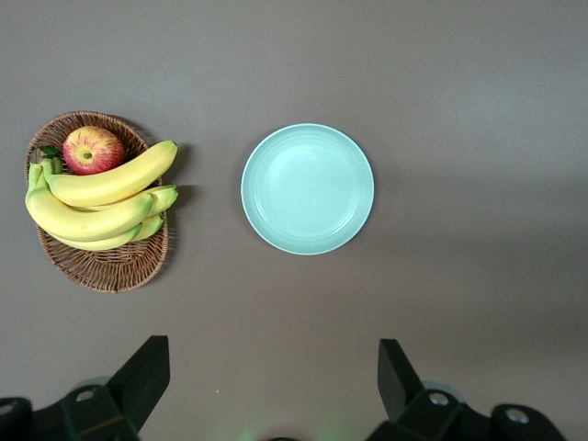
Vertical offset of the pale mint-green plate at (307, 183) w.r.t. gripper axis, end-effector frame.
Up: 9.1 cm
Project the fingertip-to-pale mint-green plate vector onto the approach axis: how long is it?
39.9 cm
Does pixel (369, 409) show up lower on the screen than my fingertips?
Yes
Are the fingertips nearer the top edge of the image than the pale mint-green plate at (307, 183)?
No
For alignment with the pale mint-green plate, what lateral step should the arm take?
Right: 2.6 cm
